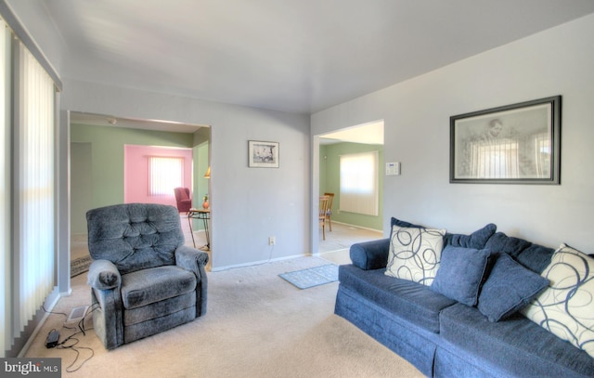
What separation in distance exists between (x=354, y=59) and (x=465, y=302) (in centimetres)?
212

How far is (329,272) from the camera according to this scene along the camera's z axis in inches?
148

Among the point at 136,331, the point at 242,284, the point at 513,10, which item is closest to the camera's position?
the point at 513,10

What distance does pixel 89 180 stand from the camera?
5977mm

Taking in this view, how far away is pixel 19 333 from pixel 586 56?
4.16 m

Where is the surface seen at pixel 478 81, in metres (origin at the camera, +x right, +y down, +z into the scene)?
(1.56, -0.93, 2.40)

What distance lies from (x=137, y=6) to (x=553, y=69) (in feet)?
9.34

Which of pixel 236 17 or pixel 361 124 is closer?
pixel 236 17

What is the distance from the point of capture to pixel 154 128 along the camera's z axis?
19.9ft

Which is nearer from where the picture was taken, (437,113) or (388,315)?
(388,315)

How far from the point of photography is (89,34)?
212cm

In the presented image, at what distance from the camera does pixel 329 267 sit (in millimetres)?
3971

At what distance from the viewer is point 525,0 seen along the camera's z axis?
1.67 m

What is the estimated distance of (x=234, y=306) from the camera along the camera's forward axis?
279 centimetres

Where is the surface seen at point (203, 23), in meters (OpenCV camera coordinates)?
(-0.65, -1.15, 1.95)

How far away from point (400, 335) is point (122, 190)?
635cm

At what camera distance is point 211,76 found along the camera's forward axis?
9.64 feet

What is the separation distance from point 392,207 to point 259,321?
1861 mm

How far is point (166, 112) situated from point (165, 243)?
1736 millimetres

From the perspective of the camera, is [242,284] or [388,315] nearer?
[388,315]

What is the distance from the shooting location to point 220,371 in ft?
6.04

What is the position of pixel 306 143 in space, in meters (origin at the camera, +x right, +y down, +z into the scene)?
(0.16, -0.75, 4.61)

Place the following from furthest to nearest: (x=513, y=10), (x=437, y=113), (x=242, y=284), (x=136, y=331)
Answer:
1. (x=242, y=284)
2. (x=437, y=113)
3. (x=136, y=331)
4. (x=513, y=10)
